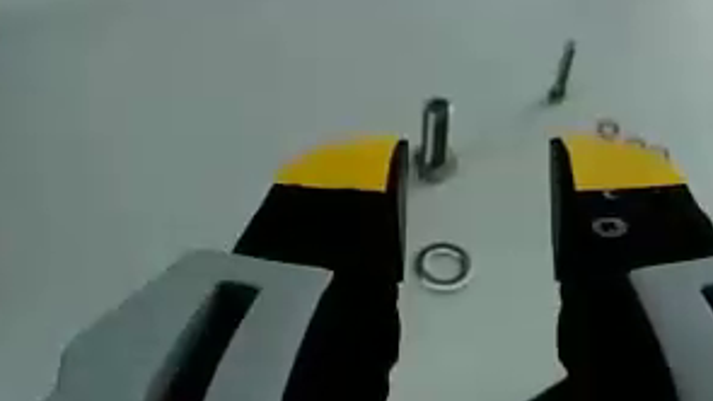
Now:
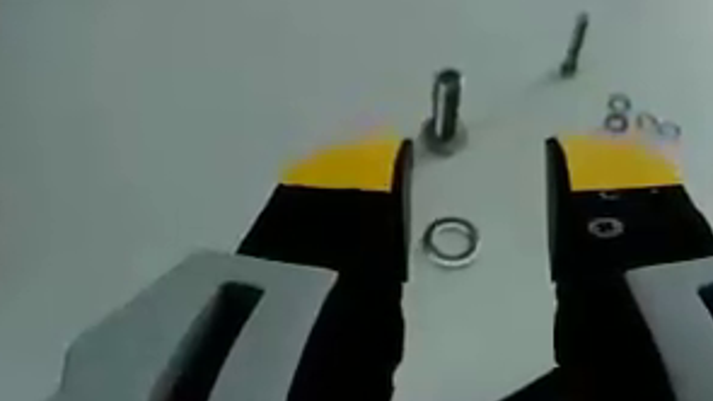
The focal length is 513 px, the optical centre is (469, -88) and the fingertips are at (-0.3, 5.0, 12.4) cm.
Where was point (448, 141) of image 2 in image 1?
[437, 168]
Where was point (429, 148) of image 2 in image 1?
[419, 174]
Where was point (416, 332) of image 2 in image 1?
[413, 338]
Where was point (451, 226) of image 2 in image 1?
[443, 252]
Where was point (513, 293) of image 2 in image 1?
[506, 315]
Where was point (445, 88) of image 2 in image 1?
[434, 116]
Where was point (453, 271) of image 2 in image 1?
[445, 295]
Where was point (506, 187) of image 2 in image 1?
[497, 211]
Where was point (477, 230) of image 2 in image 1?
[468, 256]
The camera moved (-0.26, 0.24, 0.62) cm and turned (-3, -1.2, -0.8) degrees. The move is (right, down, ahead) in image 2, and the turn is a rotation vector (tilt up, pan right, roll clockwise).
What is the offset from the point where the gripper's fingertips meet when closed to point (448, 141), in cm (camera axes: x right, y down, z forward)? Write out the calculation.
In image 1: (437, 168)
Lens distortion: too large to triangulate
Depth by eye ≈ 33.7 cm
Right of the camera ≈ -1.5 cm
Down from the camera ≈ 16.1 cm
Offset = (right, down, depth) − fingertips = (-1.5, 16.1, 33.7) − (-0.3, 5.0, 12.4) = (-1.2, 11.1, 21.3) cm
Between the fingers? no
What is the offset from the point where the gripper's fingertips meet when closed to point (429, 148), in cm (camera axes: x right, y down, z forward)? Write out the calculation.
In image 1: (419, 174)
Lens distortion: too large to triangulate
Depth by eye ≈ 33.5 cm
Right of the camera ≈ -2.9 cm
Down from the camera ≈ 16.7 cm
Offset = (right, down, depth) − fingertips = (-2.9, 16.7, 33.5) − (-0.3, 5.0, 12.4) = (-2.6, 11.7, 21.1) cm
Between the fingers? no
